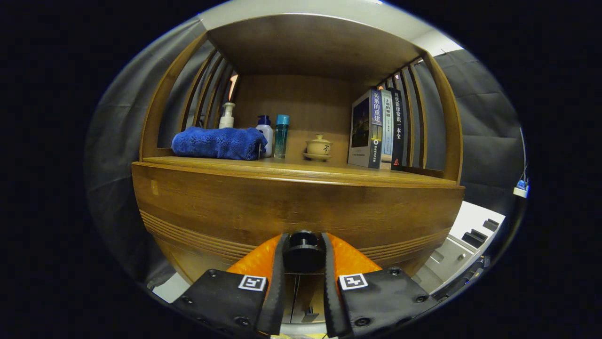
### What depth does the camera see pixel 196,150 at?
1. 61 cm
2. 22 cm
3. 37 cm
2. 22 cm

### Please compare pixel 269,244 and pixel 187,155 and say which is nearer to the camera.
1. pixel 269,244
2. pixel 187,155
1. pixel 269,244

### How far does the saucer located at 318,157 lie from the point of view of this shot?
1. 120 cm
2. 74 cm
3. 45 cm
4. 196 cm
3. 45 cm

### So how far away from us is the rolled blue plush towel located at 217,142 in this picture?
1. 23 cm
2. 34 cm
1. 23 cm

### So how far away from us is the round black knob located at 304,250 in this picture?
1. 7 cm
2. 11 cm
2. 11 cm

